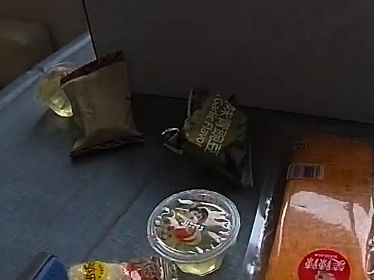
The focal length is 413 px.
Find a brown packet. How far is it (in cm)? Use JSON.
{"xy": [101, 107], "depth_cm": 30.7}
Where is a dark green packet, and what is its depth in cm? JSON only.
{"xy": [212, 134], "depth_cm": 26.2}
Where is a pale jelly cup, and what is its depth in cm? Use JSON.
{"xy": [54, 90], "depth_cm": 32.7}
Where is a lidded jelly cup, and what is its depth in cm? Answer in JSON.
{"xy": [193, 229], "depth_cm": 20.5}
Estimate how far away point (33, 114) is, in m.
0.350
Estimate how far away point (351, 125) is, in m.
0.304
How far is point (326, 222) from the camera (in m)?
0.221
